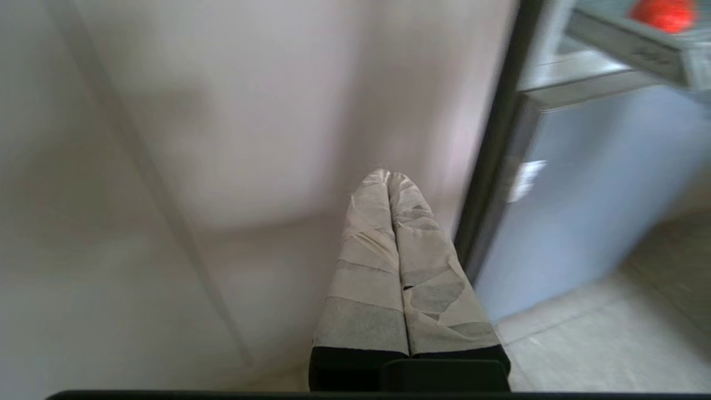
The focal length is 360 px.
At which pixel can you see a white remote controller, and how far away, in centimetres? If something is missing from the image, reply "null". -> null
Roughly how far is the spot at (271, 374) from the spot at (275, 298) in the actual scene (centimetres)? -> About 37.7 cm
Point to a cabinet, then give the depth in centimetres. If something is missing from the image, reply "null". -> (222, 139), 46.2 cm
